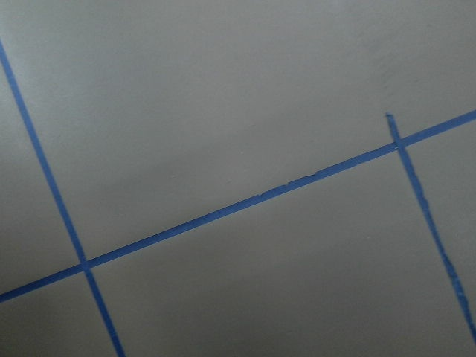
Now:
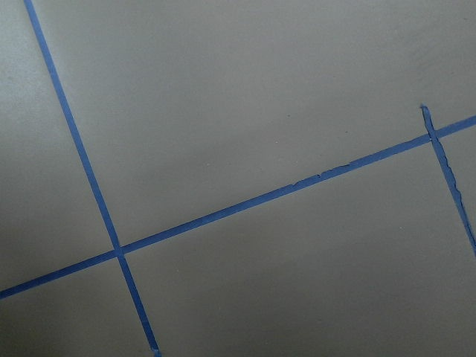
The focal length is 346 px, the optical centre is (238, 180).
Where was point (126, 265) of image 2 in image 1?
[93, 279]
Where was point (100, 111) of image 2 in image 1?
[62, 122]
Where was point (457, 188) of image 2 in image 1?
[423, 197]
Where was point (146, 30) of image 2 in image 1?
[107, 39]
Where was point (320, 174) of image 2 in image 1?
[286, 184]
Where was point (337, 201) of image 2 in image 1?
[304, 212]
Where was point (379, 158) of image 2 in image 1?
[345, 168]
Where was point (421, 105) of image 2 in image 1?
[386, 114]
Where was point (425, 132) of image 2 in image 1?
[391, 141]
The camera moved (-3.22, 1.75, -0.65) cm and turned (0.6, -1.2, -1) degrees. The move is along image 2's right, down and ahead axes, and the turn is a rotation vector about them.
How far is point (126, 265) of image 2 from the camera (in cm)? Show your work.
Match in image 1: (93, 279)
Lens distortion: small
Without the rotation = (93, 279) rotated by (-0.6, 1.2, 1) degrees = (99, 280)
Disparity in x = 99 - 126 = -27 px
Pixels from centre = 99 - 238 = -139 px
Depth = (focal length × move right - pixels from centre × move ahead) / disparity = (346 × (-3.22) - (-139) × (-0.65)) / (-27) = (-1114.12 - 90.35) / (-27) = -1204.47 / (-27) = 44.6 cm
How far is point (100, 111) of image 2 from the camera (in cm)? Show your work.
Match in image 1: (62, 122)
Lens distortion: small
Without the rotation = (62, 122) rotated by (-0.6, 1.2, 1) degrees = (72, 123)
Disparity in x = 72 - 100 = -28 px
Pixels from centre = 72 - 238 = -166 px
Depth = (focal length × move right - pixels from centre × move ahead) / disparity = (346 × (-3.22) - (-166) × (-0.65)) / (-28) = (-1114.12 - 107.9) / (-28) = -1222.02 / (-28) = 43.6 cm
